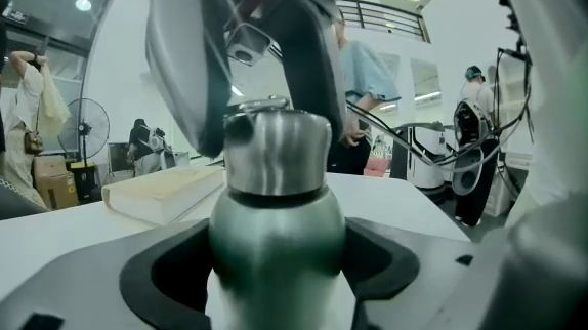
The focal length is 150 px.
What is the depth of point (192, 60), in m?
0.035
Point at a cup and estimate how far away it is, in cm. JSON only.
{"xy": [276, 236], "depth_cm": 6.3}
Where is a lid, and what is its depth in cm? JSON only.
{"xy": [278, 154], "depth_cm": 6.4}
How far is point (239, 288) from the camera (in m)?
0.064
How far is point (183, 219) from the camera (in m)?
0.189
